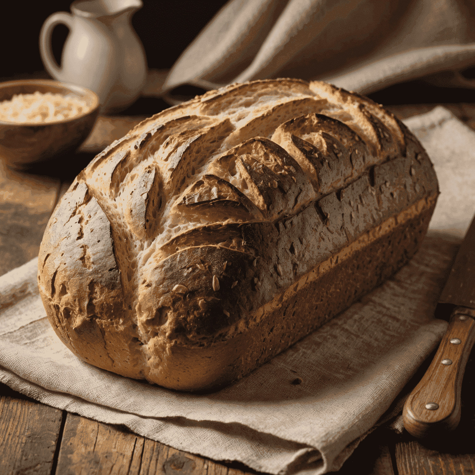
Operator: Let me know the depth of the loaf of bread.
A: 38.4 cm
B: 55.7 cm
Robot: B
Operator: Let me know the depth of the pitcher handle near x=47, y=40.
A: 88.1 cm
B: 362.8 cm
C: 178.7 cm
Robot: A
Operator: need width of the pitcher handle near x=47, y=40
A: 5.0 cm
B: 3.1 cm
Robot: B
